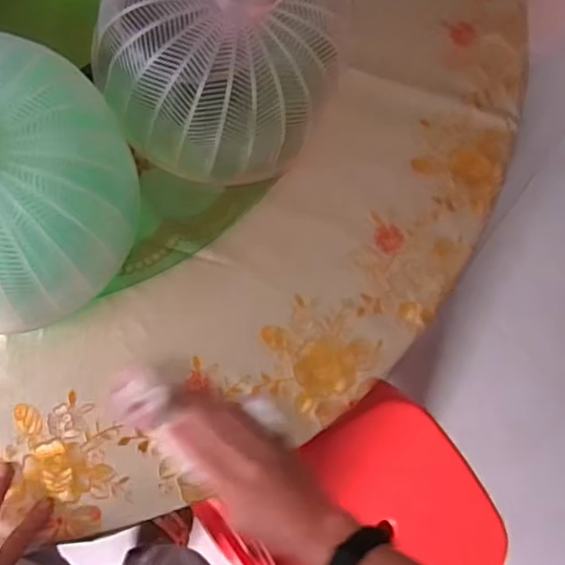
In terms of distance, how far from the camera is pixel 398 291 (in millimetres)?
663

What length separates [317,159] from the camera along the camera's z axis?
0.646 metres

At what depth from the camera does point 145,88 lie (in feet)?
1.744

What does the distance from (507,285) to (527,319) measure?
0.338 ft

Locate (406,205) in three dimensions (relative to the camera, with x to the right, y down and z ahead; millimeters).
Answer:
(127, -80, 687)

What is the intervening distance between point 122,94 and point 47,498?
0.376 meters

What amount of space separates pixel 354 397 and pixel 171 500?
207mm

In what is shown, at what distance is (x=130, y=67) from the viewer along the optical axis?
0.531 metres

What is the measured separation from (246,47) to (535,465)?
143.8 centimetres

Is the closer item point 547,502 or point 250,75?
point 250,75

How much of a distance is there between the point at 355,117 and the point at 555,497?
51.58 inches

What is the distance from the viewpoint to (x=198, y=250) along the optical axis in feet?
2.034

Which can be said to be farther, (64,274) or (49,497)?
(49,497)

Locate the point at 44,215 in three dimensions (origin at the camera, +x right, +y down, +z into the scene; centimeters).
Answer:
(-17.8, -5.0, 44.6)

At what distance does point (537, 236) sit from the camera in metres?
1.646

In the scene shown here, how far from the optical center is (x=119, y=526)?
557 millimetres

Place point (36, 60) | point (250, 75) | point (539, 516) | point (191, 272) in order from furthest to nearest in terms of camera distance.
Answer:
point (539, 516) > point (191, 272) > point (250, 75) > point (36, 60)

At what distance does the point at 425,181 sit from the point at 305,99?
0.198 meters

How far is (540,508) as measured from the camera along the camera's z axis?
5.202 feet

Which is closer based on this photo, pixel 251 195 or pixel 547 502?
pixel 251 195

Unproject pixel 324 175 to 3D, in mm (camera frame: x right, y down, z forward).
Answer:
(39, -108, 650)

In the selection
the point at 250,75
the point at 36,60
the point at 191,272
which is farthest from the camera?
the point at 191,272

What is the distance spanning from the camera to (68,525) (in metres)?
0.545
